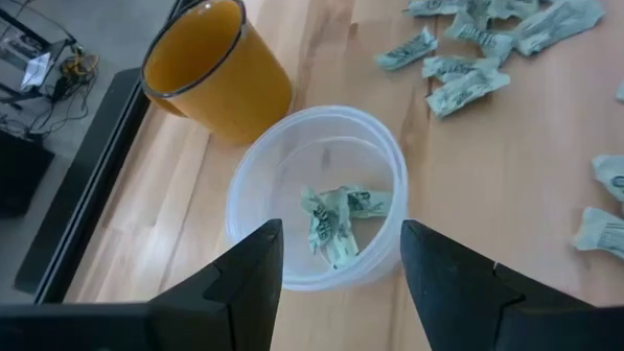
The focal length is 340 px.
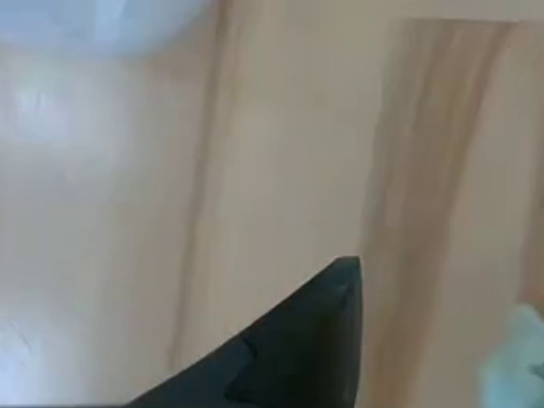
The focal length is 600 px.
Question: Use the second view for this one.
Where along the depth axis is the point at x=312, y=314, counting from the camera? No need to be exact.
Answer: Roughly 82mm.

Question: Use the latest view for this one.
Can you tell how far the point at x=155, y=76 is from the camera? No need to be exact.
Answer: 198mm.

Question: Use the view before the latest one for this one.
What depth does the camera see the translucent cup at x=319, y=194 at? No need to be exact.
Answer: Maybe 255mm.

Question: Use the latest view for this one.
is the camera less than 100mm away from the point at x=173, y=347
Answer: no

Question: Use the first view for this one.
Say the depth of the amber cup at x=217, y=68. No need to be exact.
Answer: Around 254mm.

